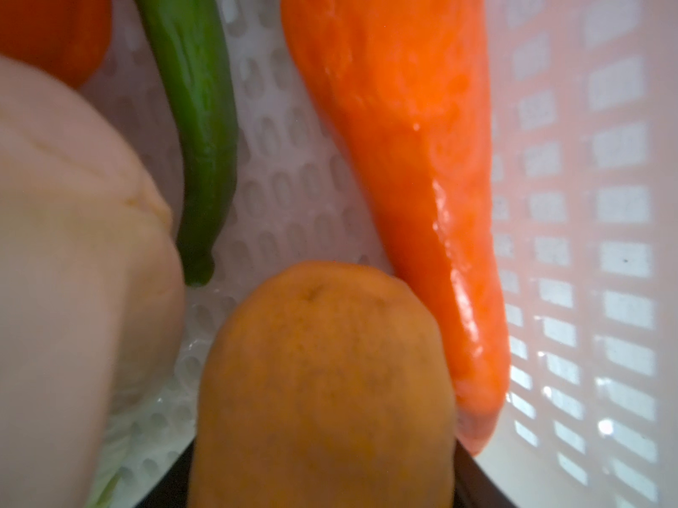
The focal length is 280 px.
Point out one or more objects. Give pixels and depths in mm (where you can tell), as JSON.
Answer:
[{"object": "orange carrot", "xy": [411, 153], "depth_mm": 67}, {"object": "pale cabbage", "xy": [25, 263]}, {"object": "green pepper", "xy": [201, 131], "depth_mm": 74}, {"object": "tan potato", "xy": [323, 374]}]

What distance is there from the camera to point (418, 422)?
0.059 metres

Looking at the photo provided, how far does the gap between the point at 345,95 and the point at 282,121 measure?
3.2cm

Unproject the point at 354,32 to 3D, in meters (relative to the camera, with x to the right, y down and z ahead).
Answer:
(0.003, -0.044, 0.059)

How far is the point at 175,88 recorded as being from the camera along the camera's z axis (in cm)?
6.9

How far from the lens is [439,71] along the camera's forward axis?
6.2cm

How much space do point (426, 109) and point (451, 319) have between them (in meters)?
0.053

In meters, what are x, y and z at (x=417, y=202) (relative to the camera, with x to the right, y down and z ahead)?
(0.019, -0.012, 0.072)

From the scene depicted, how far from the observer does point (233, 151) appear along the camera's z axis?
8.1cm

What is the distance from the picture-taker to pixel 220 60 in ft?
0.232

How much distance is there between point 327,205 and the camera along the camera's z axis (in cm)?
9.8

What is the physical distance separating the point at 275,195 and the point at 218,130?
27mm

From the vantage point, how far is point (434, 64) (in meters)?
0.062

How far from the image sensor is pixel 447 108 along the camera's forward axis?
6.7 cm
